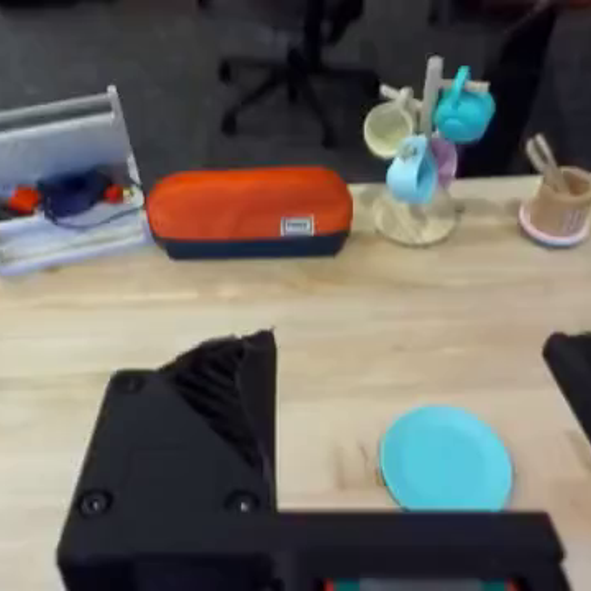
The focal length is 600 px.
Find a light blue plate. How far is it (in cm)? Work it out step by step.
Pixel: (442, 452)
Edge pixels: (380, 458), (508, 458)
Size in the image = 508 - 380 = 128 px
Real size ~ 11.4 cm
Depth = focal length * real size / size in the image = 600 * 11.4 / 128 = 53.4 cm
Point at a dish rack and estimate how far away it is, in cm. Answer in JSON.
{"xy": [27, 145], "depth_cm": 68.8}
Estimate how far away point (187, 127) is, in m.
2.352
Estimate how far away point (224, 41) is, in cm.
275.7
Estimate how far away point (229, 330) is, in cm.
64.0
